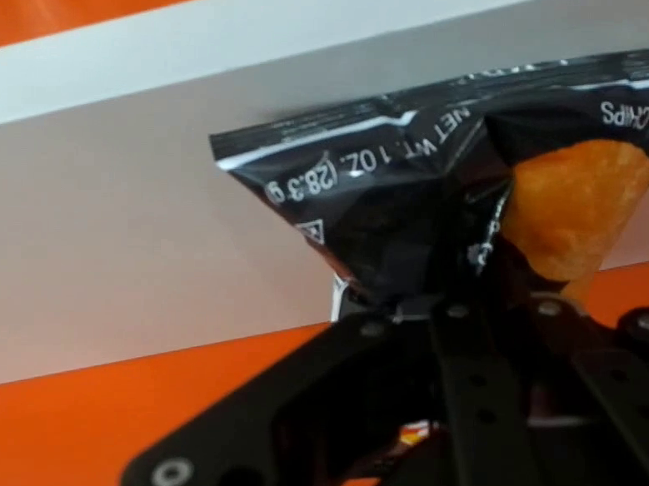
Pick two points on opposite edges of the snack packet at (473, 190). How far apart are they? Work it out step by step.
Real span ≈ 4.6 cm
Opposite edges: (458, 77), (483, 266)
Apparent span = √((483 − 458)² + (266 − 77)²) = 191 px
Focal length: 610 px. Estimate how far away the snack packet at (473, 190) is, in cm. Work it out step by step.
Depth = focal length × real span / apparent span = 610 × 4.6 / 191 = 14.7 cm
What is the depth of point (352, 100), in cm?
14.8
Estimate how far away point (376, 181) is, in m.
0.138
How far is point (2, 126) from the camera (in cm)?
14.7
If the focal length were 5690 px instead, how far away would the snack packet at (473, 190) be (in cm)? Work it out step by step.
Depth = focal length × real span / apparent span = 5690 × 4.6 / 191 = 137.0 cm
